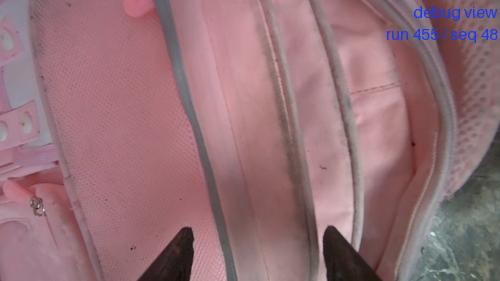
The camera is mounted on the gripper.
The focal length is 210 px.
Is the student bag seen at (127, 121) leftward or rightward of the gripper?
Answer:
Left
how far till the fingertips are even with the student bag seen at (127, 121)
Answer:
4.9 cm
